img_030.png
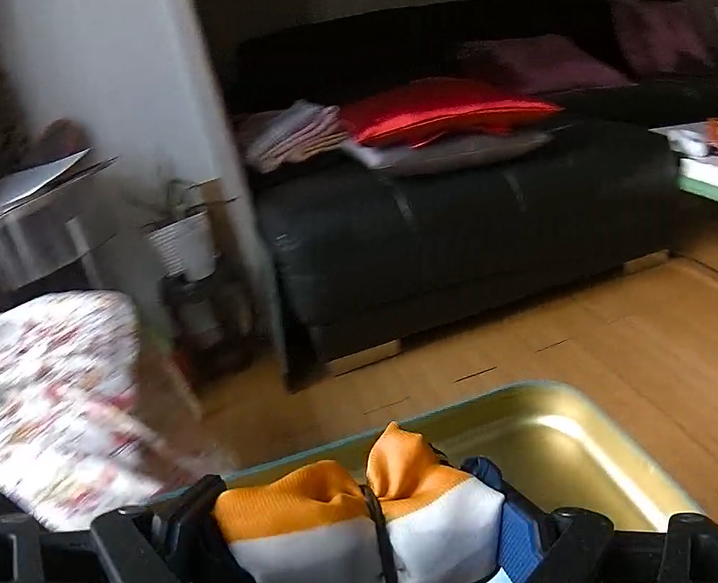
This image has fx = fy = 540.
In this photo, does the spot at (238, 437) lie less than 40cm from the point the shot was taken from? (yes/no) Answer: no
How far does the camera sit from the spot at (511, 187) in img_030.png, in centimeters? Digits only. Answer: 101.8
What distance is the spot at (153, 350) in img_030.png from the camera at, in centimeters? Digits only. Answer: 65.4
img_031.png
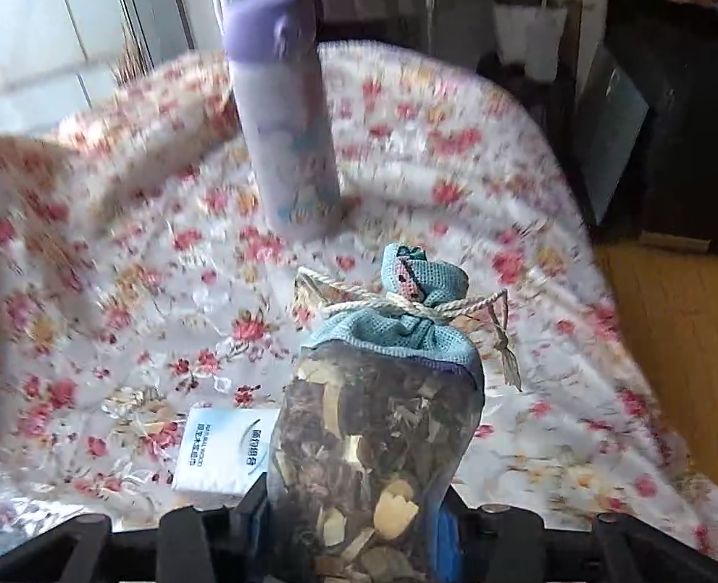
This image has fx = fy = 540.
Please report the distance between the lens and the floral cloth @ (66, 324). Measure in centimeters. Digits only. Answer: 35.4
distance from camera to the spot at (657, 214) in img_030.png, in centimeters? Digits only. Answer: 114.3
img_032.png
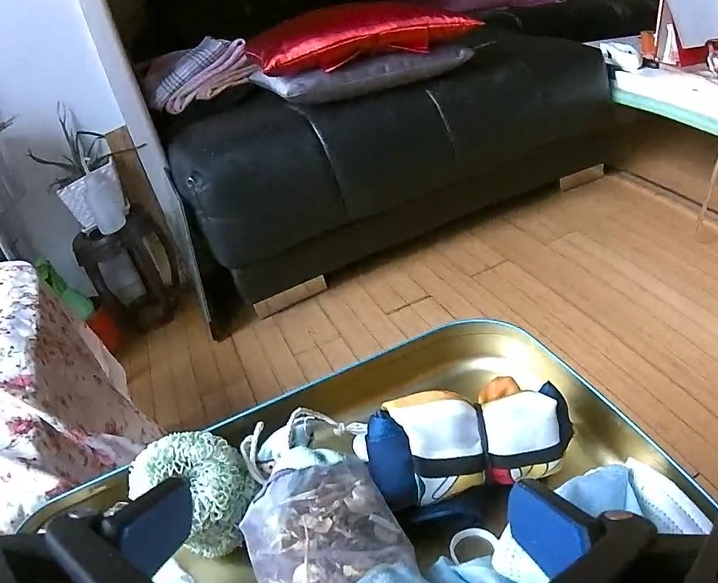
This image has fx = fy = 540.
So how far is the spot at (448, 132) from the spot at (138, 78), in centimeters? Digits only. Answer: 73.8
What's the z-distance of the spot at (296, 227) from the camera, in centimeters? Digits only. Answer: 96.2
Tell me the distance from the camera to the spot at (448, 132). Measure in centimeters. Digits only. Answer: 97.8
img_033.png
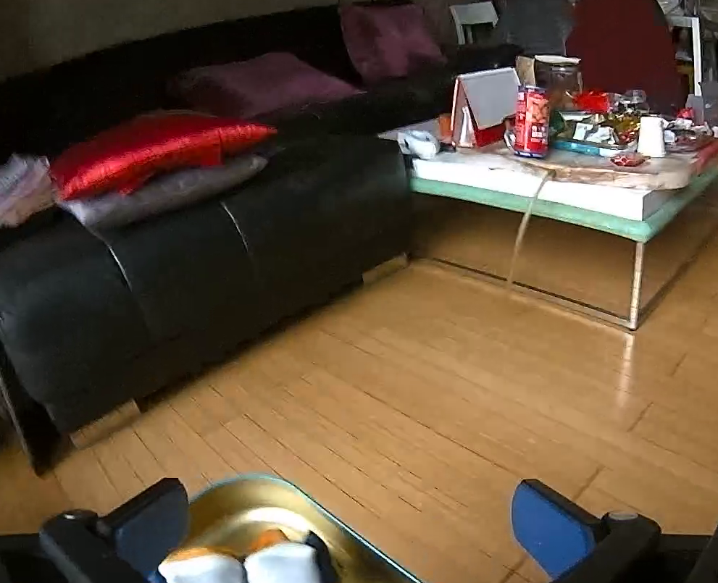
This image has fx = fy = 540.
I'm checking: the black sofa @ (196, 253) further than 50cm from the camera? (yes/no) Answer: yes
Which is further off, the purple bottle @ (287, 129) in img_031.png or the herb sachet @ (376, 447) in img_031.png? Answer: purple bottle
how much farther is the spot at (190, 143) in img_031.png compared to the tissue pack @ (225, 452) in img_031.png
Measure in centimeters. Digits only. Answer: 24.4
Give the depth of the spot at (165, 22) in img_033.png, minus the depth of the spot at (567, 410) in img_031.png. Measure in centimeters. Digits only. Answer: 184.9
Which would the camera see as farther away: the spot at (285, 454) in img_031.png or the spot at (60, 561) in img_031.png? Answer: spot at (285, 454) in img_031.png
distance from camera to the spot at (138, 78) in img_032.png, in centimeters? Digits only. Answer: 114.5
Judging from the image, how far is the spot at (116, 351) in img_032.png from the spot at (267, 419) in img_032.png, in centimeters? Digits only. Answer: 96.4
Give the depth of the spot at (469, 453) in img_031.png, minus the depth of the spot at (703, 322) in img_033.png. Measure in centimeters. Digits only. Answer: -69.9
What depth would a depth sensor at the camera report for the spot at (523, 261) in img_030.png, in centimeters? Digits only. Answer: 108.5
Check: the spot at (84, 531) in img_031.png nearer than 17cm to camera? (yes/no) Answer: yes
